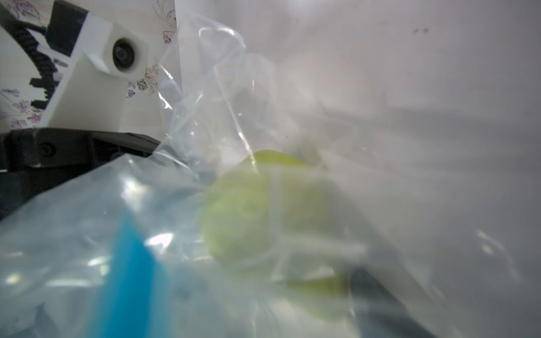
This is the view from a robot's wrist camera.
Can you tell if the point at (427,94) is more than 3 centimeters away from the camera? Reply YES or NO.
YES
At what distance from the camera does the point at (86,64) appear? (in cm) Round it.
Approximately 12 centimeters
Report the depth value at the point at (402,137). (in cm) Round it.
Approximately 7 centimeters
